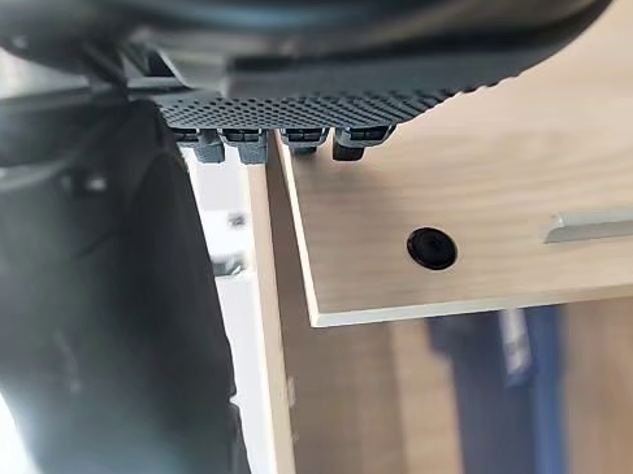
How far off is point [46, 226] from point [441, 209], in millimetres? 140
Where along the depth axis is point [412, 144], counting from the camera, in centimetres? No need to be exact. 18
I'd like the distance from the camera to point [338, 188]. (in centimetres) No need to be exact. 16
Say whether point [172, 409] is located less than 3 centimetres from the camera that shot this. No
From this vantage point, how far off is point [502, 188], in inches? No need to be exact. 7
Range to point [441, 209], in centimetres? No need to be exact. 16
